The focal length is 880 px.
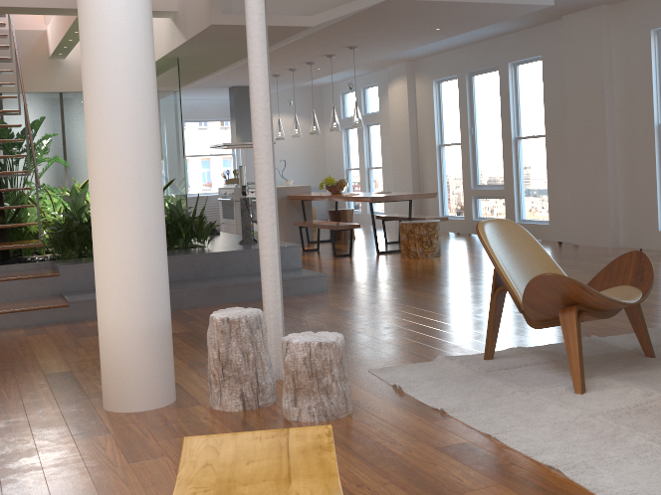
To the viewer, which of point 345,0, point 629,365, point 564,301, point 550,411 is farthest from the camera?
point 345,0

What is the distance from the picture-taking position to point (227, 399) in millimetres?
3928

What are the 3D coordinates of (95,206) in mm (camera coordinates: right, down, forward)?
(-1048, -186, 3989)

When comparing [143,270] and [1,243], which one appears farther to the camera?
[1,243]

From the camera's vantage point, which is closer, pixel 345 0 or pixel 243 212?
pixel 345 0

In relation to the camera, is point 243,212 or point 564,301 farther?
point 243,212

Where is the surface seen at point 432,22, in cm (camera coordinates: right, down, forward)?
(107, -236, 909)

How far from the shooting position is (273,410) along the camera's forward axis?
154 inches

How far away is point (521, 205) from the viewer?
11643 millimetres

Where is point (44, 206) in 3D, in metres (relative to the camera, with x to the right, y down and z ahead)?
(-2.95, -0.43, 9.27)

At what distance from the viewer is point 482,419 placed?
3537mm

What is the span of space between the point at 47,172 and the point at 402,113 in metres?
5.53

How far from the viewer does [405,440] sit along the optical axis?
132 inches

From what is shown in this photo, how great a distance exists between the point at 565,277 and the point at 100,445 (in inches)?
79.8

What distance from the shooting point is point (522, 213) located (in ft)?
38.2

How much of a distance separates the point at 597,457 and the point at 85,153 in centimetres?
1029

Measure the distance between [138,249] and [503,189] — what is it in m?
8.56

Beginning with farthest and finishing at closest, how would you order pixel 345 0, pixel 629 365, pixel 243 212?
pixel 243 212, pixel 345 0, pixel 629 365

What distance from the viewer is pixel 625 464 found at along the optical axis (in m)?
2.92

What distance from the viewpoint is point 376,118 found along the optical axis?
1534 centimetres

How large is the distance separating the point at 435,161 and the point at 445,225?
1004 mm

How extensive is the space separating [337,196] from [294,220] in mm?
1889

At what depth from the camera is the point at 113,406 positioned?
4038 millimetres
